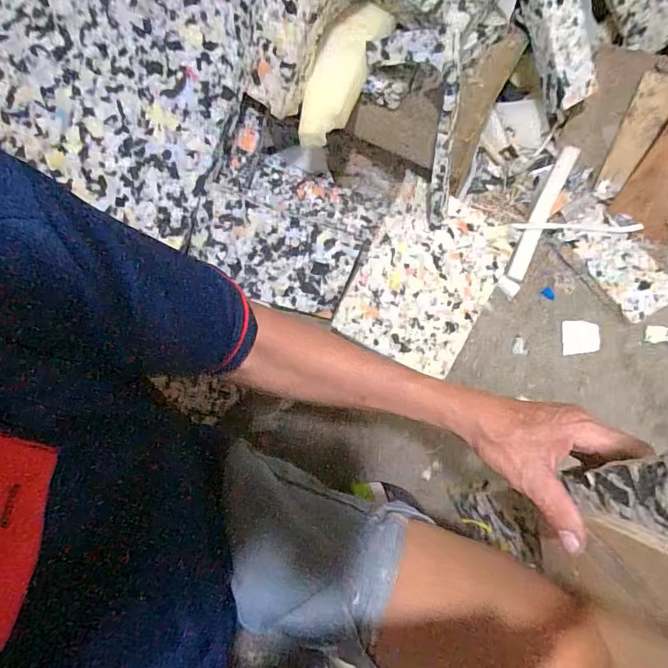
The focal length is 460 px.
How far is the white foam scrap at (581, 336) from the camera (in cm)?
81.8
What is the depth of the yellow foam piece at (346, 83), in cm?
68.2
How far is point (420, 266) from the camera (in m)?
0.783
